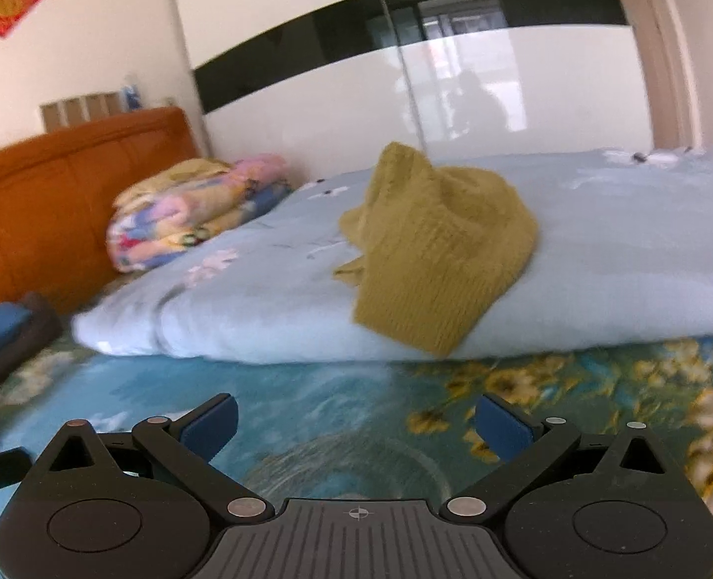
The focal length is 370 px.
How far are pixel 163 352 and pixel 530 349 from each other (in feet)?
1.428

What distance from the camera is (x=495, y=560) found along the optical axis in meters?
0.041

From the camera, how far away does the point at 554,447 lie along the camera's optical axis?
0.236 feet

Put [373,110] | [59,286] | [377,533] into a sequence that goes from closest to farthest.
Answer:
1. [377,533]
2. [59,286]
3. [373,110]

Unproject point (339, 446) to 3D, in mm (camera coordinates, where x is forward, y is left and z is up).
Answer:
(244, 12, -110)

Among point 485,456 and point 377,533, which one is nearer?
point 377,533

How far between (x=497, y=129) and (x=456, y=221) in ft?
4.223

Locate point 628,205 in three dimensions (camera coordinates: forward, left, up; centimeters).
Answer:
(40.2, -37.2, 12.2)

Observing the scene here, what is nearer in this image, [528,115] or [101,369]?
[101,369]

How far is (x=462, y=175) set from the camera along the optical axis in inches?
15.87

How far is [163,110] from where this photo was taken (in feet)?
4.517

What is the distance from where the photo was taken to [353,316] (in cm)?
31.6

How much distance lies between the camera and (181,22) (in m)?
1.492

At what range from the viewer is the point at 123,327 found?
1.553 feet

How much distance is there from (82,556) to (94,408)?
47.7 cm

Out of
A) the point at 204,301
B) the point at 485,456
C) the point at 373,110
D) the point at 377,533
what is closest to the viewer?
the point at 377,533

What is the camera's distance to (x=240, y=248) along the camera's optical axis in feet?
2.208

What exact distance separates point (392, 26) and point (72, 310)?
1588 mm

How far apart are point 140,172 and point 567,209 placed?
141.2 cm

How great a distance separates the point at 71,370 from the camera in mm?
517

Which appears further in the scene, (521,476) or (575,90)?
(575,90)

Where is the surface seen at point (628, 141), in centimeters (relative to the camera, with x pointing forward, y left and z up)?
(113.6, -111.0, 63.2)

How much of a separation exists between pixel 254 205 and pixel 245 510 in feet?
4.062
